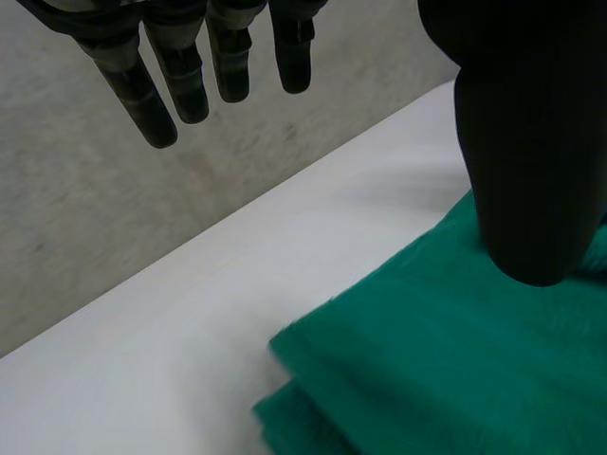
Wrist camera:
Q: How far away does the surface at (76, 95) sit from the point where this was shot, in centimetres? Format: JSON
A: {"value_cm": 48.6}
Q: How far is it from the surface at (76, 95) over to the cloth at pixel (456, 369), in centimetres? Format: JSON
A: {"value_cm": 54.3}
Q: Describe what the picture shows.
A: Black gripper fingers reach in from the top over a green cloth lying on a white surface, with a mottled grey area behind it.
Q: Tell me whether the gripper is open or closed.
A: The gripper is open.
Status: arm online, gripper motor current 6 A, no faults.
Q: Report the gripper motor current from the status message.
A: 6 A
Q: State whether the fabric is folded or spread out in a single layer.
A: It appears folded, with more than one layer showing.
